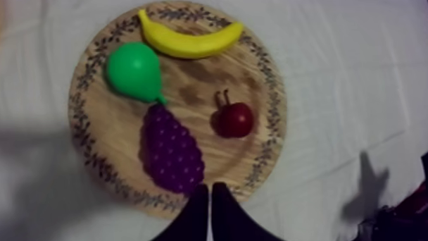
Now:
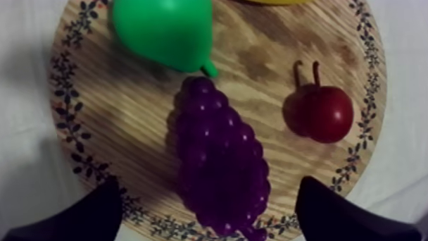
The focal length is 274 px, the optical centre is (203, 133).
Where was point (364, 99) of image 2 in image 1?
[269, 110]
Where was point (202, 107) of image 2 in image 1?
[158, 119]
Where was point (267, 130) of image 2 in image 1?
[201, 135]
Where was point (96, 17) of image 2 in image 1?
[95, 72]
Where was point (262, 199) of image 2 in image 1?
[198, 169]
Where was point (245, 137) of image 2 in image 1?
[183, 132]
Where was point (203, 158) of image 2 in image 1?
[160, 144]
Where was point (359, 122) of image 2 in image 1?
[266, 126]
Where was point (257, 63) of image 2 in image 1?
[191, 95]
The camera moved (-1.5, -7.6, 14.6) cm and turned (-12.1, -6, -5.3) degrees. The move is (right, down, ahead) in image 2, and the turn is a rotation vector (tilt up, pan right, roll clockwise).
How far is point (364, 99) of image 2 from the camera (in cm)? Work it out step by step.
Match in image 1: (269, 110)
Lens distortion: too large to triangulate
Depth: about 24.8 cm
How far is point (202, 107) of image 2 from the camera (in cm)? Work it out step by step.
Match in image 1: (158, 119)
Lens distortion: small
Corrected for the turn = (158, 119) rotated by (12.1, 6, 5.3) degrees = (190, 57)
Shift in y = 57 - 107 = -50 px
Pixels from centre = 57 - 133 = -76 px
Depth = (focal length * move down - pixels from centre * move ahead) / shift = (274 * (-7.6) - (-76) * 14.6) / (-50) = (-2082.4 - (-1109.6)) / (-50) = -972.8 / (-50) = 19.5 cm
